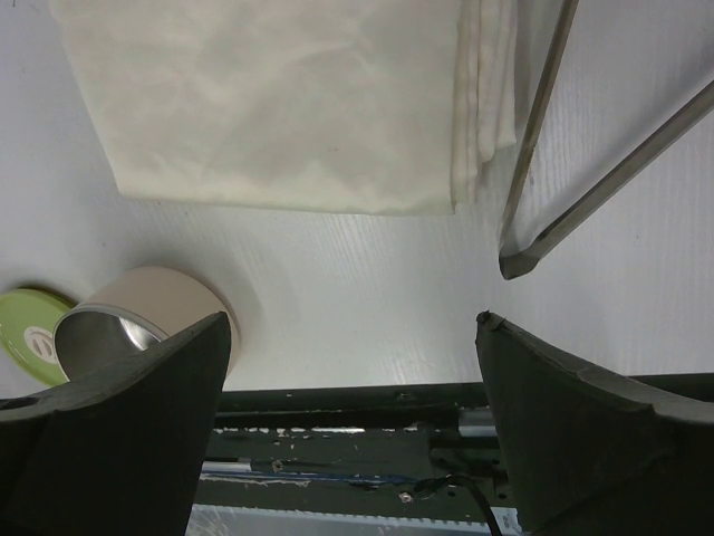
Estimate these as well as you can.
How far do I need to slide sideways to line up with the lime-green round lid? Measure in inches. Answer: left by 11.1
